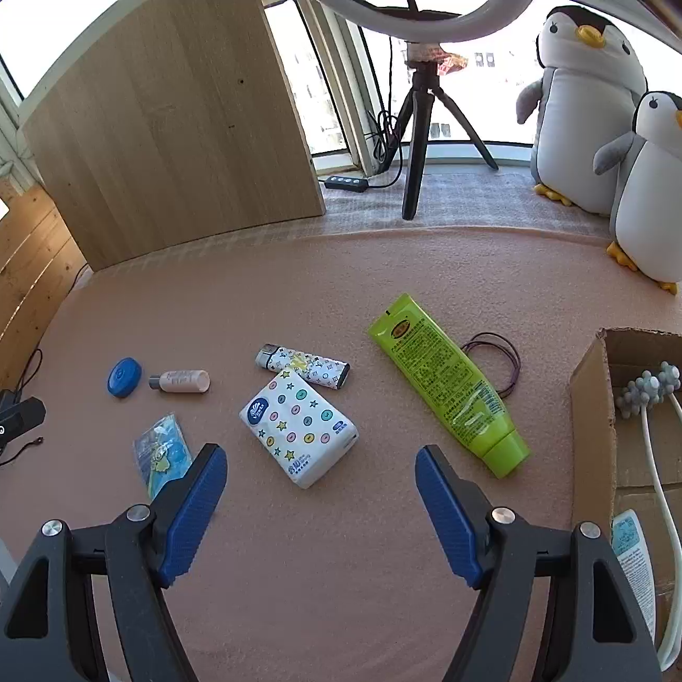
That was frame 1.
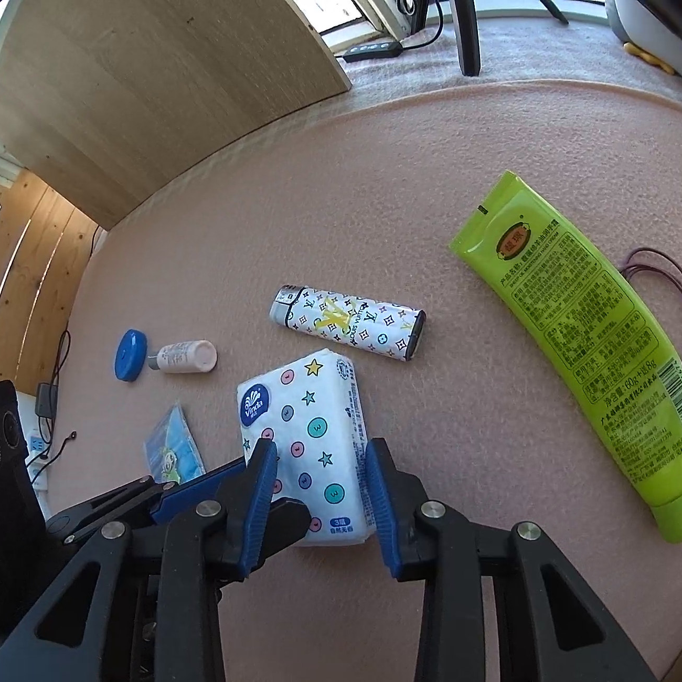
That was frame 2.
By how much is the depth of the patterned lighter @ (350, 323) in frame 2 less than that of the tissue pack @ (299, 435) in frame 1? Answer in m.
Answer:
0.067 metres
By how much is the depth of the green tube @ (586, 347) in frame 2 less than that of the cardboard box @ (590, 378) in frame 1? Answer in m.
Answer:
0.067 metres
